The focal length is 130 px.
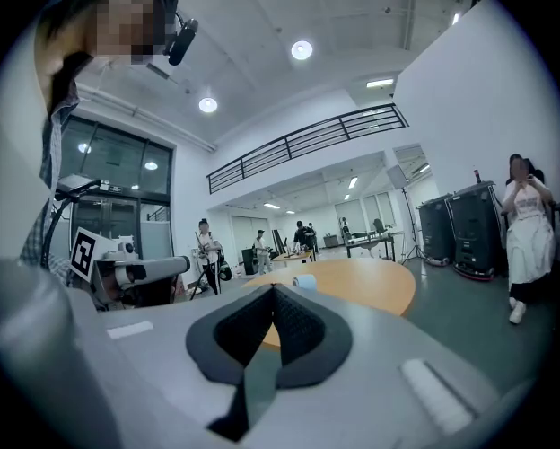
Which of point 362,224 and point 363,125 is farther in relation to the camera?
point 362,224

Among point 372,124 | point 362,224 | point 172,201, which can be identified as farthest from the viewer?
point 362,224

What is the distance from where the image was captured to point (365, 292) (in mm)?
488

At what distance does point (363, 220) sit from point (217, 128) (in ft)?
20.179

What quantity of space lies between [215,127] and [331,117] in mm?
3219

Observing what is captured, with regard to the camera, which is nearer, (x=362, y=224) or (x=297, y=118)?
(x=297, y=118)

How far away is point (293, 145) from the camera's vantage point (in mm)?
2840

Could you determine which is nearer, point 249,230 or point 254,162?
point 254,162

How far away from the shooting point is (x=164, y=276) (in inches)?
5.46

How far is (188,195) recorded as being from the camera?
10.854ft

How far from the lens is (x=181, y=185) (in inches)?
123.23

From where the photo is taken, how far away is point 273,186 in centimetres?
310.3

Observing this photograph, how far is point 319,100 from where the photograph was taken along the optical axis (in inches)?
102.27

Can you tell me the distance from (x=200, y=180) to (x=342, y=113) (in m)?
4.256

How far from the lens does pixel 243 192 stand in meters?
3.273

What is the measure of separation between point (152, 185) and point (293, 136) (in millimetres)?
3770

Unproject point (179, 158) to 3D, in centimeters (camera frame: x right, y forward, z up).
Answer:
(-286.8, 305.8, 186.1)

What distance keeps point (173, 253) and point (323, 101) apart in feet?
17.838

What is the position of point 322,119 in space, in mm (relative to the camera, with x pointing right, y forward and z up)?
(1001, 2579, 2409)

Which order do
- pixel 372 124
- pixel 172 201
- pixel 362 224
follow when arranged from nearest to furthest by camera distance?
pixel 372 124 < pixel 172 201 < pixel 362 224

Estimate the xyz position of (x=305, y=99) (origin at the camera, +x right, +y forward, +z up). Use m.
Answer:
(0.696, 2.753, 3.295)

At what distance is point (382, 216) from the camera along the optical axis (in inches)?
183.50

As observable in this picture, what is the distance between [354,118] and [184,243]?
500.9cm
